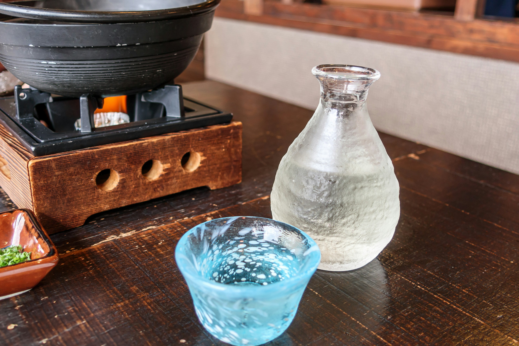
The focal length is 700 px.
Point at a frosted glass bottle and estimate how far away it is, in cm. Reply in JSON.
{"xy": [339, 175], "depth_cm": 43.0}
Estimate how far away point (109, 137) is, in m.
0.53
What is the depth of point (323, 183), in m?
0.43
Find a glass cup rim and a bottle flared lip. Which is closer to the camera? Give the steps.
Glass cup rim: at (243, 289), depth ≈ 36.8 cm
Bottle flared lip: at (345, 72), depth ≈ 44.6 cm
Comparison: 36.8 < 44.6
Closer to the camera: glass cup rim
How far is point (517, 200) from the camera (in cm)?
59.5
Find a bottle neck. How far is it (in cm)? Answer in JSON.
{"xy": [343, 95], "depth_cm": 42.9}
